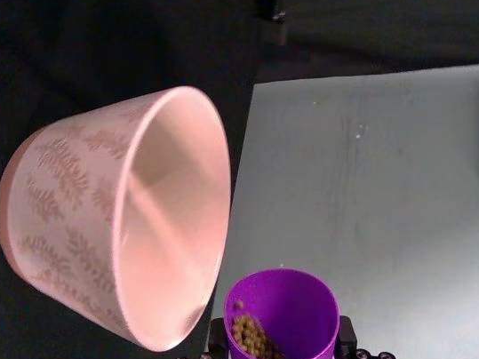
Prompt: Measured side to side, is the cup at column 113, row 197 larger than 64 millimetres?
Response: yes

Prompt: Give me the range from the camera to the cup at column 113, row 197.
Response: roughly 4.9 inches

